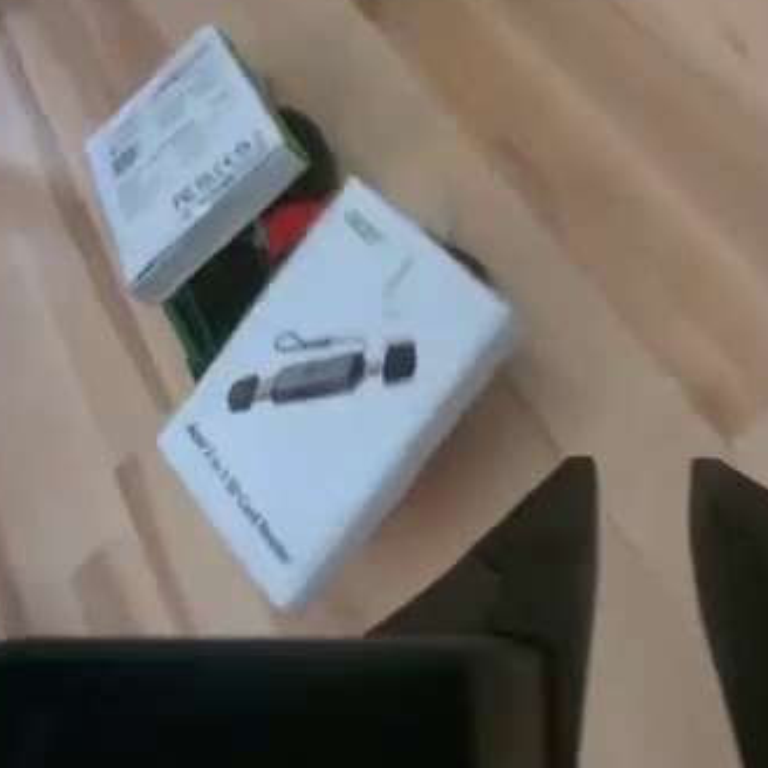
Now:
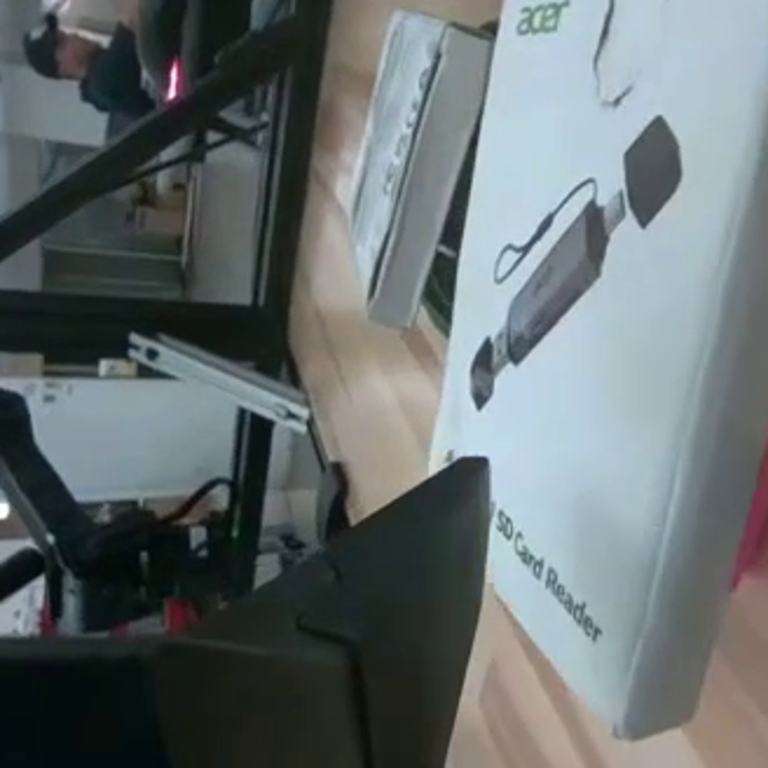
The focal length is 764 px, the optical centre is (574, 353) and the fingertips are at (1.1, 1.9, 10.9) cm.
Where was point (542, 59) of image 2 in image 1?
[355, 253]
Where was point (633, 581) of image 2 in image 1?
[318, 542]
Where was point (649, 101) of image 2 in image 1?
[412, 330]
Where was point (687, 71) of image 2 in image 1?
[434, 331]
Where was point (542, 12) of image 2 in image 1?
[367, 227]
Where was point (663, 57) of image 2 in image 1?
[425, 316]
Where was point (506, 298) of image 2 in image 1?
[280, 362]
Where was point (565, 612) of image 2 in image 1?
[266, 545]
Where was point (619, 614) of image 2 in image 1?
[304, 555]
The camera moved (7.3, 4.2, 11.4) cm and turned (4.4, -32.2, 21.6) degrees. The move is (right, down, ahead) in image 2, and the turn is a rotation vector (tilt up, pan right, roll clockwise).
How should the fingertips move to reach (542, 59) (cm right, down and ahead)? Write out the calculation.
Same point in image 1: (355, 253)
Lens distortion: small
Without the rotation = (355, 253) rotated by (-4.4, 32.2, -21.6) degrees = (775, 318)
Parallax in y = 318 - 59 = 259 px
Pixels from centre = 318 - 353 = -35 px
Depth = (focal length * move down - pixels from centre * move ahead) / parallax = (764 * 4.2 - (-35) * 11.4) / 259 = (3208.8 - (-399)) / 259 = 3607.8 / 259 = 13.9 cm
Right of the camera = (x - centre x) * depth / focal length = (542 - 574) * 13.9 / 764 = -0.6 cm
Down from the camera = (y - centre y) * depth / focal length = (59 - 353) * 13.9 / 764 = -5.3 cm
Offset = (right, down, depth) - fingertips = (-0.6, -5.3, 13.9) - (1.1, 1.9, 10.9) = (-1.7, -7.2, 3.0) cm
Is that point where the fingertips would close? no
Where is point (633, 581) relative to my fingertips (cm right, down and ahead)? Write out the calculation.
Same point in image 1: (318, 542)
Lens distortion: small
Without the rotation = (318, 542) rotated by (-4.4, 32.2, -21.6) degrees = (852, 607)
Parallax in x = 852 - 633 = 219 px
Pixels from centre = 852 - 574 = 278 px
Depth = (focal length * move right - pixels from centre * move ahead) / parallax = (764 * 7.3 - 278 * 11.4) / 219 = (5577.2 - 3169.2) / 219 = 2408 / 219 = 11.0 cm
Right of the camera = (x - centre x) * depth / focal length = (633 - 574) * 11.0 / 764 = 0.8 cm
Down from the camera = (y - centre y) * depth / focal length = (581 - 353) * 11.0 / 764 = 3.3 cm
Offset = (right, down, depth) - fingertips = (0.8, 3.3, 11.0) - (1.1, 1.9, 10.9) = (-0.3, 1.4, 0.1) cm
Is that point where the fingertips would close? maybe
